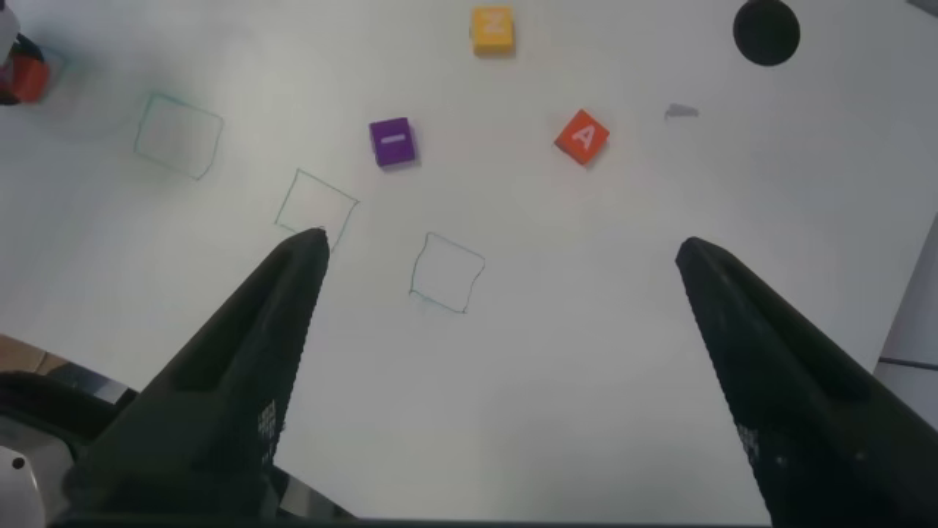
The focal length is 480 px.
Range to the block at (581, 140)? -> Around 36.9 cm.
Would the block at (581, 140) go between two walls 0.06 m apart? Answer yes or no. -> Yes.
